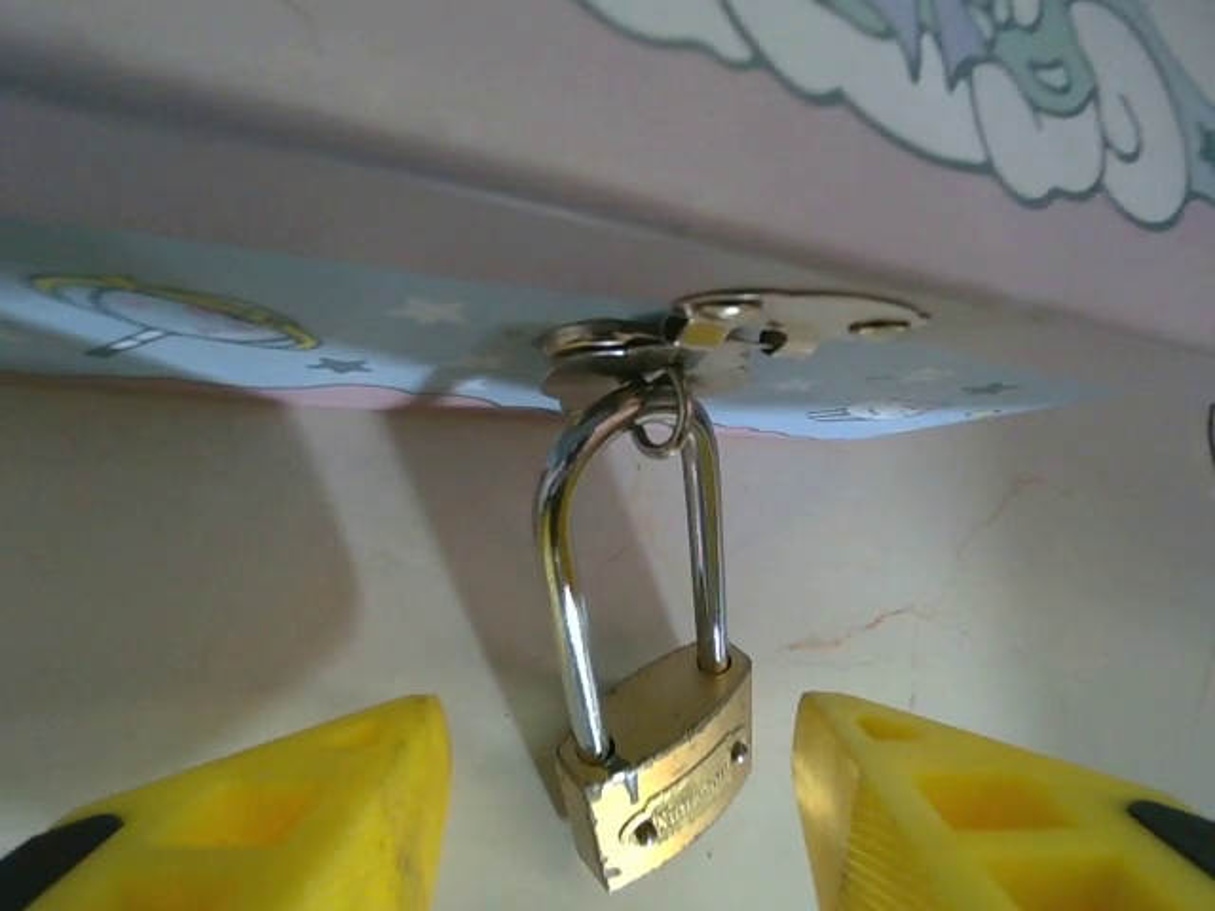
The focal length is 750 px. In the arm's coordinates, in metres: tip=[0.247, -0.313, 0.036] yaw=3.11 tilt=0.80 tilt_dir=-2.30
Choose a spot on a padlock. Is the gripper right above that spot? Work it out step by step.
Padlock: pixel (655, 769)
Where the gripper would land: (612, 729)
Gap right in the image ≈ 0.005 m
Gap up in the image ≈ -0.005 m
Image right, in the arm's axes = (cos(yaw), sin(yaw)) = (cos(3.11), sin(3.11)) = (-1.000, 0.032)
Image up, in the arm's axes = (-sin(yaw), cos(yaw)) = (-0.032, -1.000)
Move = gap right × image right + gap up × image up = 0.005 × (-1.000, 0.032) + (-0.005) × (-0.032, -1.000) = (-0.005, 0.005) m
New position = tip + move = (0.247, -0.313) + (-0.005, 0.005) = (0.242, -0.308) m
Distance to move = √((-0.005)² + 0.005²) = 0.007 m
Lined up (within 0.02 m)? 0.007 < 0.02, so yes
